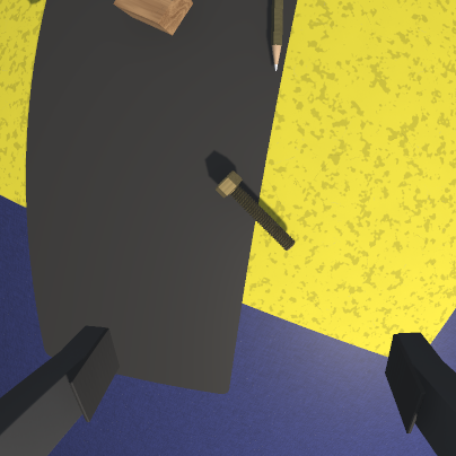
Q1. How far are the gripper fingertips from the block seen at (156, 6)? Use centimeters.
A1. 23.5 centimeters

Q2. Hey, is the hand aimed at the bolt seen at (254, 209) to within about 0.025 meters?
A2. yep

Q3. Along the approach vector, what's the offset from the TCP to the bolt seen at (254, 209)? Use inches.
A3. 6.9 inches

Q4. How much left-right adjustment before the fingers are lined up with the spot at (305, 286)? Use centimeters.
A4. 3.5 centimeters to the right

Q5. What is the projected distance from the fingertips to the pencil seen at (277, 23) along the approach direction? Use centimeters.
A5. 18.0 centimeters

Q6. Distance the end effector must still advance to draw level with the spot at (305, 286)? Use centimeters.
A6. 19.1 centimeters

